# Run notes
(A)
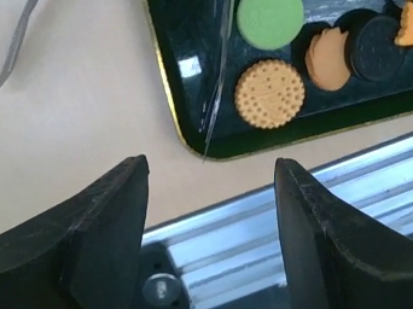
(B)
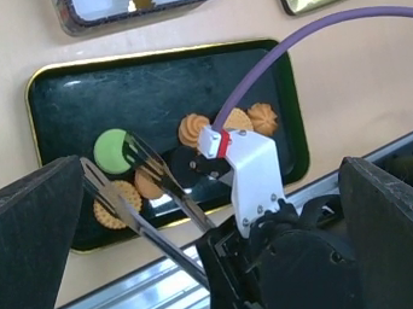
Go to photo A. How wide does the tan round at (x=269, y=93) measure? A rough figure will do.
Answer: 48 millimetres or so.
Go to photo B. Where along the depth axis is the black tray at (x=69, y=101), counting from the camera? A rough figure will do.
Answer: I'd estimate 467 millimetres.
